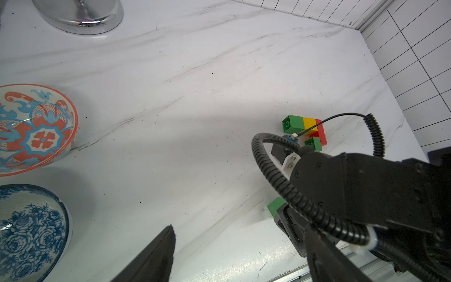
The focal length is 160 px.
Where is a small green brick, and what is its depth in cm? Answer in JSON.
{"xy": [293, 122], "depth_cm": 37.0}
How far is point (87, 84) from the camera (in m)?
0.29
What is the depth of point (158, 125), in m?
0.30
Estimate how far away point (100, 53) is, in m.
0.31
